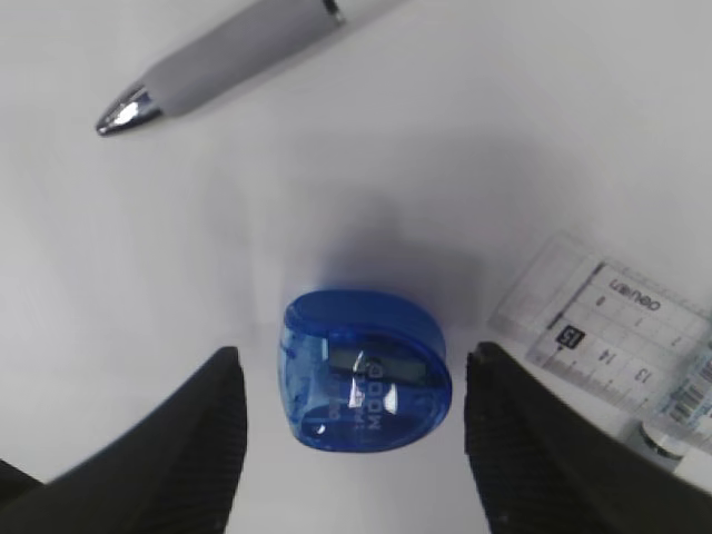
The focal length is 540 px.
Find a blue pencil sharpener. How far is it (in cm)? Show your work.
Pixel: (364, 377)
Edge pixels: (279, 371), (447, 371)
Size in pixels = 447 - 279 = 168 px
True size ≈ 3.8 cm
Distance = focal length · true size / size in pixels = 540 · 3.8 / 168 = 12.2 cm
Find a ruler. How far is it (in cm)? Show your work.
Pixel: (594, 322)
Edge pixels: (596, 395), (655, 283)
Size in pixels = √((655 - 596)² + (395 - 283)²) = 127 px
True size ≈ 2.9 cm
Distance = focal length · true size / size in pixels = 540 · 2.9 / 127 = 12.3 cm
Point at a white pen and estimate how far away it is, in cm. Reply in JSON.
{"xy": [273, 30], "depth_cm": 10.2}
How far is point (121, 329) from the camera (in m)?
0.143
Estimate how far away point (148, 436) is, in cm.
8.2
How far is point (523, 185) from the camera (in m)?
0.120
